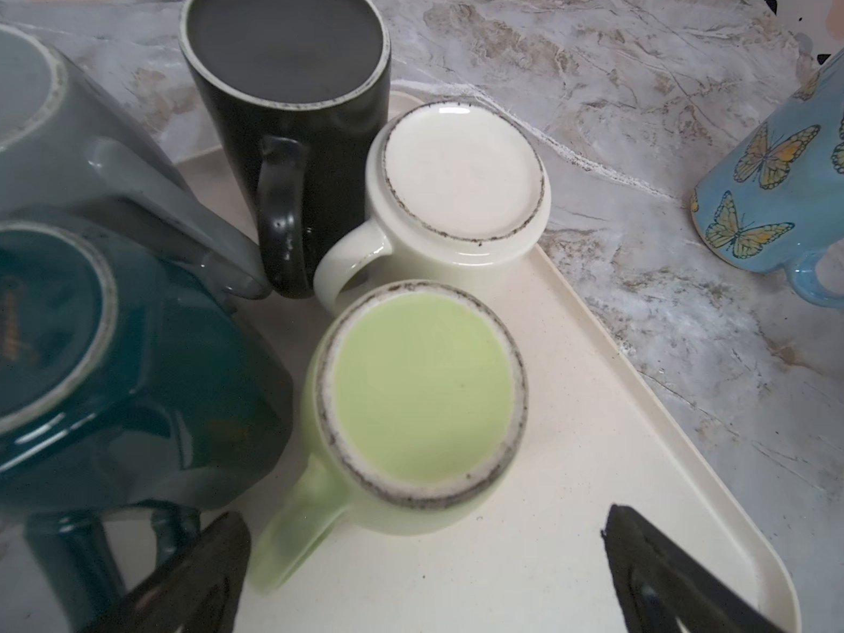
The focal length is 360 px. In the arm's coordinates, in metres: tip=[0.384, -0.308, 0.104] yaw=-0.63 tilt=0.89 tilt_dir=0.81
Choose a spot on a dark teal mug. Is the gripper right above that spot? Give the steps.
Dark teal mug: at (100, 396)
Where the gripper would land: (430, 528)
Gap right in the picture ≈ -0.074 m
Gap up in the picture ≈ 0.025 m
Picture right, in the arm's axes = (cos(yaw), sin(yaw)) = (cos(-0.63), sin(-0.63)) = (0.808, -0.589)
Picture up, in the arm's axes = (-sin(yaw), cos(yaw)) = (0.589, 0.808)
Move = gap right * picture right + gap up * picture up = -0.074 * (0.808, -0.589) + 0.025 * (0.589, 0.808) = (-0.045, 0.064) m
Target = tip + move = (0.384, -0.308) + (-0.045, 0.064) = (0.339, -0.244) m
Length of the move = sqrt((-0.045)^2 + 0.064^2) = 0.078 m
Lined up (within 0.02 m)? 0.078 >= 0.02, so no
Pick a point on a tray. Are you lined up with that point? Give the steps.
Tray: at (512, 571)
Where the gripper would land: (430, 528)
Gap right in the picture ≈ 0.056 m
Gap up in the picture ≈ -0.025 m
Picture right, in the arm's axes = (cos(yaw), sin(yaw)) = (cos(-0.63), sin(-0.63)) = (0.808, -0.589)
Picture up, in the arm's axes = (-sin(yaw), cos(yaw)) = (0.589, 0.808)
Move = gap right * picture right + gap up * picture up = 0.056 * (0.808, -0.589) + (-0.025) * (0.589, 0.808) = (0.031, -0.053) m
Target = tip + move = (0.384, -0.308) + (0.031, -0.053) = (0.415, -0.361) m
Length of the move = sqrt(0.031^2 + (-0.053)^2) = 0.061 m
Lined up (within 0.02 m)? 0.061 >= 0.02, so no
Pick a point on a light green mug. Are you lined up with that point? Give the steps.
Light green mug: at (416, 392)
Where the gripper would land: (430, 528)
Gap right in the picture ≈ -0.006 m
Gap up in the picture ≈ 0.030 m
Picture right, in the arm's axes = (cos(yaw), sin(yaw)) = (cos(-0.63), sin(-0.63)) = (0.808, -0.589)
Picture up, in the arm's axes = (-sin(yaw), cos(yaw)) = (0.589, 0.808)
Move = gap right * picture right + gap up * picture up = -0.006 * (0.808, -0.589) + 0.030 * (0.589, 0.808) = (0.013, 0.028) m
Target = tip + move = (0.384, -0.308) + (0.013, 0.028) = (0.397, -0.280) m
Length of the move = sqrt(0.013^2 + 0.028^2) = 0.031 m
Lined up (within 0.02 m)? 0.031 >= 0.02, so no
